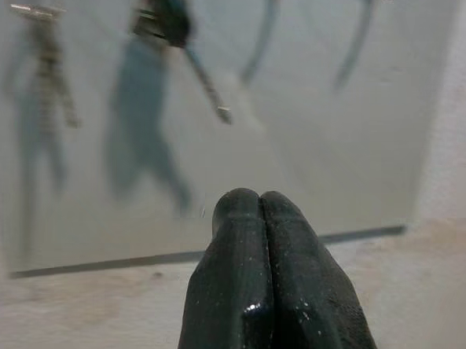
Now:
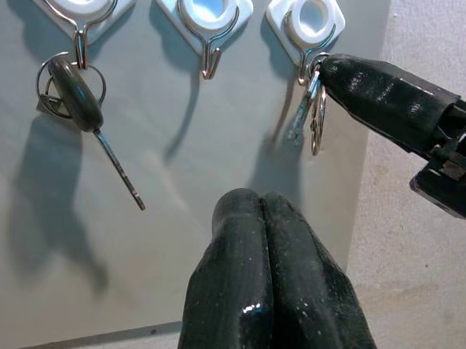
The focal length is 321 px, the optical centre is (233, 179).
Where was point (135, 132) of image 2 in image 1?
[215, 53]
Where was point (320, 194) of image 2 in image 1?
[393, 121]
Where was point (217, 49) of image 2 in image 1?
out of view
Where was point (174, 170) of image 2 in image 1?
[251, 93]
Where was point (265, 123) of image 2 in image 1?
[340, 43]
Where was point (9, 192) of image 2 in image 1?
[105, 112]
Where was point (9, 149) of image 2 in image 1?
[104, 70]
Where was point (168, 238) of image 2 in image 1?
[244, 162]
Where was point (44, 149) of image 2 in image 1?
[134, 70]
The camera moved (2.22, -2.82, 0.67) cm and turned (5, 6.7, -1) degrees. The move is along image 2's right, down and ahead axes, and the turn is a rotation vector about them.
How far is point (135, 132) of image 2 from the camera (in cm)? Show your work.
Match in image 1: (215, 53)
Lens distortion: small
Without the rotation = (215, 53) rotated by (-5, -6.7, 1) degrees = (180, 82)
Parallax in y = 82 - 132 = -50 px
Pixels from centre = 82 - 179 = -97 px
Depth = (focal length × move down - pixels from centre × move ahead) / parallax = (321 × (-2.82) - (-97) × 0.67) / (-50) = (-905.22 - (-64.99)) / (-50) = -840.23 / (-50) = 16.8 cm
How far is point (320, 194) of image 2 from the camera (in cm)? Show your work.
Match in image 1: (393, 121)
Lens distortion: small
Without the rotation = (393, 121) rotated by (-5, -6.7, 1) degrees = (348, 154)
Parallax in y = 154 - 194 = -40 px
Pixels from centre = 154 - 179 = -25 px
Depth = (focal length × move down - pixels from centre × move ahead) / parallax = (321 × (-2.82) - (-25) × 0.67) / (-40) = (-905.22 - (-16.75)) / (-40) = -888.47 / (-40) = 22.2 cm
